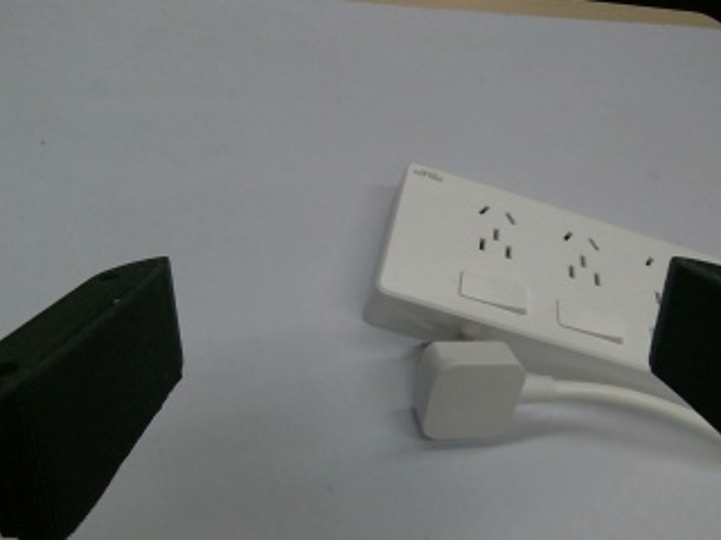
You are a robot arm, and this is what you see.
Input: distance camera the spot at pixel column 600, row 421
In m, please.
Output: 0.207 metres
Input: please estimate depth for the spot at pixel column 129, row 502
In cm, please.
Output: 15.9 centimetres
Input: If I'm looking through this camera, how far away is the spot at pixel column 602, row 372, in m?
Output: 0.204 metres
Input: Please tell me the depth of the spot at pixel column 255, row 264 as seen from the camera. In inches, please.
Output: 8.9 inches
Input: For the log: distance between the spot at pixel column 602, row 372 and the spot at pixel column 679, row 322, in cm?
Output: 13.0 centimetres
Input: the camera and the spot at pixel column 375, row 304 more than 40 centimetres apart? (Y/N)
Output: N
